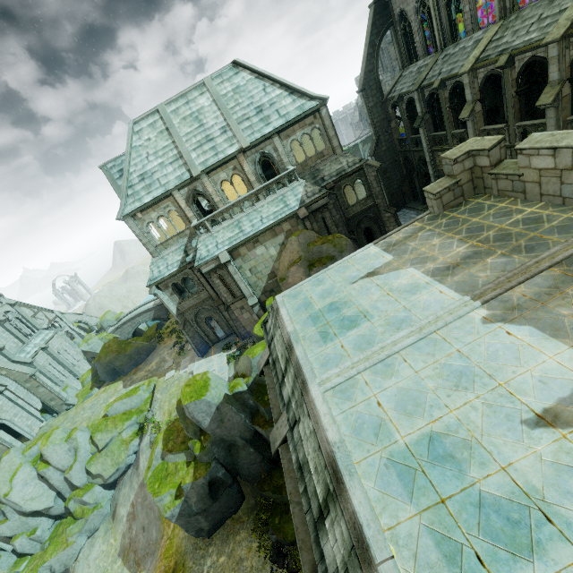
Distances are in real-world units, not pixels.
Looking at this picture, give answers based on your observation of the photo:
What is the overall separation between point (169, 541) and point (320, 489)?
19.7 meters

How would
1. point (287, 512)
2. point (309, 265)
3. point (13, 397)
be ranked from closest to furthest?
point (287, 512), point (309, 265), point (13, 397)

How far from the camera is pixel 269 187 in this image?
22203mm

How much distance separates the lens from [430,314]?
7090 mm

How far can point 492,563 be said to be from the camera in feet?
11.4

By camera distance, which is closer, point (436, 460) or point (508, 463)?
point (508, 463)

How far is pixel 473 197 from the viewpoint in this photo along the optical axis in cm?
1067

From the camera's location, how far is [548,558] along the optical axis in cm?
333

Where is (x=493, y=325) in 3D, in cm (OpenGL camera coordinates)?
(438, -82, -605)

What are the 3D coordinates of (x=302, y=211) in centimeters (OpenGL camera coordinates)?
(120, 571, -2188)

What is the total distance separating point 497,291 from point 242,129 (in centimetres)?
2230

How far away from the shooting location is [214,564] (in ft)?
53.4

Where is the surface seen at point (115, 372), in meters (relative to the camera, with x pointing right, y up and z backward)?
(-20.01, -10.08, -33.44)

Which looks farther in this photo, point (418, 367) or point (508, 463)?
point (418, 367)

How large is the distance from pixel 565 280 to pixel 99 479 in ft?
111

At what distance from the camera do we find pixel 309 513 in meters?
6.15

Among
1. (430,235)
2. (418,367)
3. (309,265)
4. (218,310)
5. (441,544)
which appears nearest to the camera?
(441,544)

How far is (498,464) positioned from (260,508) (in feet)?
55.8

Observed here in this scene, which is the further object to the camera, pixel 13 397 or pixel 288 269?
pixel 13 397

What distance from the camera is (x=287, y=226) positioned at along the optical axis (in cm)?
2275

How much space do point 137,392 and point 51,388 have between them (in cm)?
1292

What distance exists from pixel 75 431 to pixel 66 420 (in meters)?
8.03

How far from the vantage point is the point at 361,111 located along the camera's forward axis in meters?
66.6
